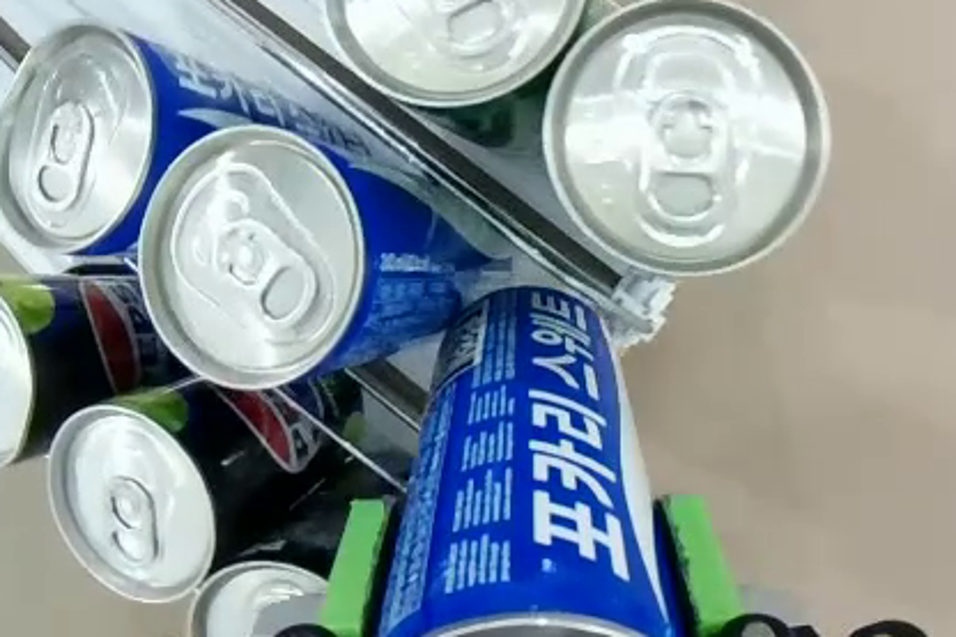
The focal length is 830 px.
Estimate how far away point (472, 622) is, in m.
0.100
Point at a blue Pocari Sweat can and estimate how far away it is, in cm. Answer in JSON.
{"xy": [295, 261], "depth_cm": 15.8}
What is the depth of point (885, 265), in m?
0.284
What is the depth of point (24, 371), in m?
0.184
